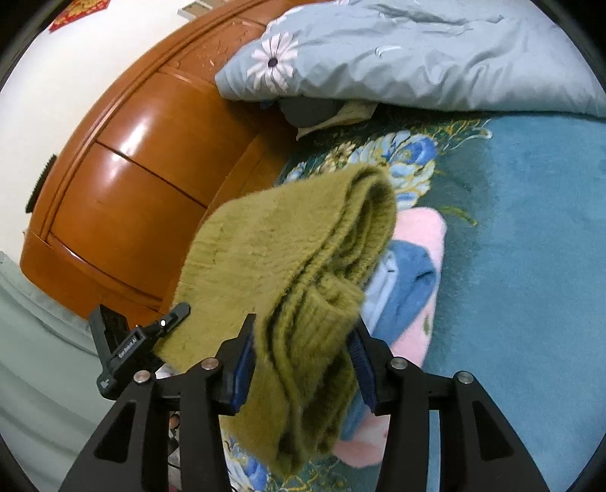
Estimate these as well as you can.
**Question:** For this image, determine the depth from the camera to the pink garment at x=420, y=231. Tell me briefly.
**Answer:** The depth is 20.1 centimetres.

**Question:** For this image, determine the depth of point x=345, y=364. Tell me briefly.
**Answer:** The depth is 11.3 centimetres.

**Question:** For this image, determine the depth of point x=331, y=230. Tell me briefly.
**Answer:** The depth is 11.2 centimetres.

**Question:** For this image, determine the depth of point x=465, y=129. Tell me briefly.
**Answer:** The depth is 24.9 centimetres.

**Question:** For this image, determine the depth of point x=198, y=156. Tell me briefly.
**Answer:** The depth is 49.9 centimetres.

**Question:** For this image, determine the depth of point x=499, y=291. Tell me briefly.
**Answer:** The depth is 15.6 centimetres.

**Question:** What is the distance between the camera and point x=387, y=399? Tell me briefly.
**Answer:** Estimated at 6.2 centimetres.

